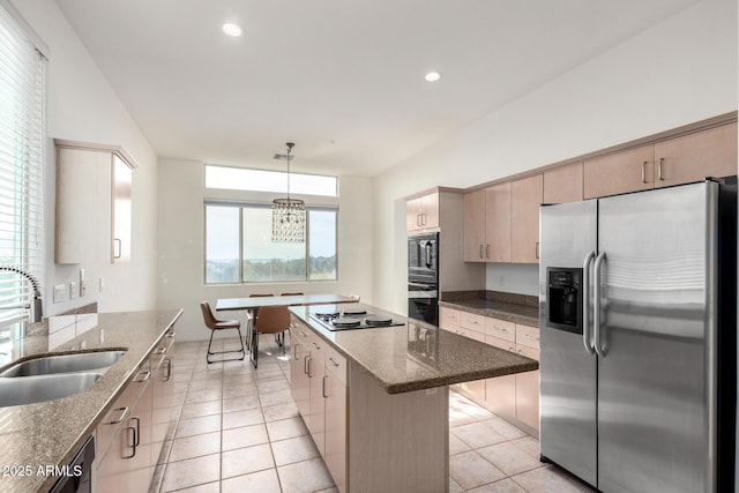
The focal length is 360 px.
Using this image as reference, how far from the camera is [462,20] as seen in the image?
8.02 feet

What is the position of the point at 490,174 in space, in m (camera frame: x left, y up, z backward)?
(-1.33, 0.79, -3.97)

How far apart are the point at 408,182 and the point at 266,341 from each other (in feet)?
11.6

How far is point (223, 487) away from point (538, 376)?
229 centimetres

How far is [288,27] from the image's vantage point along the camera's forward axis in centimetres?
251

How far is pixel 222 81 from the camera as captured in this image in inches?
128

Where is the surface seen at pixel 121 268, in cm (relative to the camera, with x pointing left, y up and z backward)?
(265, -24, -387)

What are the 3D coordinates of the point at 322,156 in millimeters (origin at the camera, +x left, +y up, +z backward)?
(732, 1410, -5656)

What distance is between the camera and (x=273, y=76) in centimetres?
318

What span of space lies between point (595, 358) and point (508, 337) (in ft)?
3.14

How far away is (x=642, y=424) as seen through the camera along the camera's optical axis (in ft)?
6.15

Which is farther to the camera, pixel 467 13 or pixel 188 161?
pixel 188 161

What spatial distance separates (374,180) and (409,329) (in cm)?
510

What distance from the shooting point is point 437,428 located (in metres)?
2.02

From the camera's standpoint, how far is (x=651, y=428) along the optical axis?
1837 mm

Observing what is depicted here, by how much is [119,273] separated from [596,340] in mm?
4278

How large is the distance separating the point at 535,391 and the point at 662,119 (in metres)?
2.11

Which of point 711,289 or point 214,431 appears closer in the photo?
point 711,289

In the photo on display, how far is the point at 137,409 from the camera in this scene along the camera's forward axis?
168 cm

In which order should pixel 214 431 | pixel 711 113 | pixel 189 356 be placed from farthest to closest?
pixel 189 356, pixel 214 431, pixel 711 113

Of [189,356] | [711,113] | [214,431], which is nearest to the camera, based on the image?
[711,113]

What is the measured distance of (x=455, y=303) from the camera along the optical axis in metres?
3.83
